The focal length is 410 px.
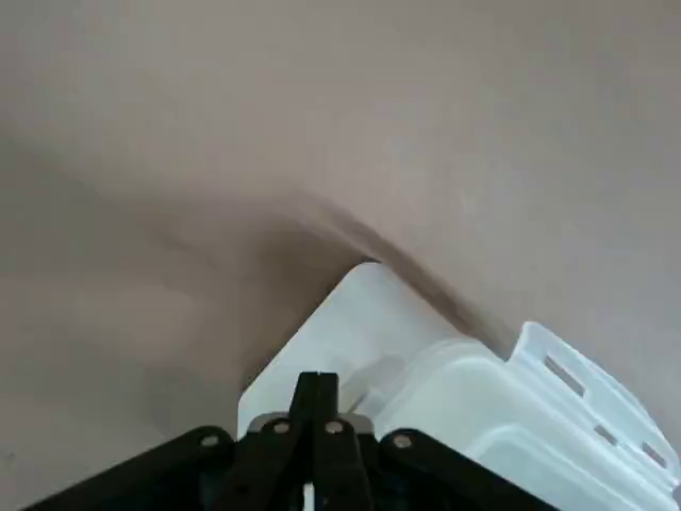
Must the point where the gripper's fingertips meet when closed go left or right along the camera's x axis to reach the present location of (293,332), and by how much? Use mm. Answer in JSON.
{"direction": "left", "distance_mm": 22}

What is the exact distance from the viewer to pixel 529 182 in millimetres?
260

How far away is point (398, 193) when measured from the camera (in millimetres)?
240

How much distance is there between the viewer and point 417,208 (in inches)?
9.71

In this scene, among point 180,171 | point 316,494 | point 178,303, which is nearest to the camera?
point 316,494

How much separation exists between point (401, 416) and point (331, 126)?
0.147 metres

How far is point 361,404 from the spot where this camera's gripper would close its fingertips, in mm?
16

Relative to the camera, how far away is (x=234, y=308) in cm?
24.0

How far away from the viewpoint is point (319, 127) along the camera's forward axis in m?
0.214

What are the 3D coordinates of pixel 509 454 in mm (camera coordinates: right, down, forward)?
(57, 66, 141)

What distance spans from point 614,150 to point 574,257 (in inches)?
2.95

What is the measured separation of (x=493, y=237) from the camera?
0.268 meters

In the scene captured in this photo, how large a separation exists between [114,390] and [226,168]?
5.75 inches

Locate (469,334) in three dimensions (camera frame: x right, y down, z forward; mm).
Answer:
(90, 52, 292)

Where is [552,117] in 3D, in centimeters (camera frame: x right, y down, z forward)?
(12.7, -8.7, 24.7)

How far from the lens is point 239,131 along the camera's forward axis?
0.205 metres

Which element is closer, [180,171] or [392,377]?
[392,377]

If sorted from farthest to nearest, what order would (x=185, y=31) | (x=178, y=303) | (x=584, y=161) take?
(x=584, y=161) → (x=178, y=303) → (x=185, y=31)

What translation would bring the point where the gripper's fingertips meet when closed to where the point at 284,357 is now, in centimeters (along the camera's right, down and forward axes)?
(-2.5, 0.5, 8.4)

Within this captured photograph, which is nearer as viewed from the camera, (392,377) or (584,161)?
(392,377)

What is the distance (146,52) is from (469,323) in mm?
249

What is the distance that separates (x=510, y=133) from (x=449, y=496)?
0.216 metres

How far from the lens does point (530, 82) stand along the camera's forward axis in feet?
0.770

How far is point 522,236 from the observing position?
274mm

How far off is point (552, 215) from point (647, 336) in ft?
0.553

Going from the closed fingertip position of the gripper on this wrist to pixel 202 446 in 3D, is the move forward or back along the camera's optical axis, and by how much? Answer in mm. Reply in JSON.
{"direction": "back", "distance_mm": 55}
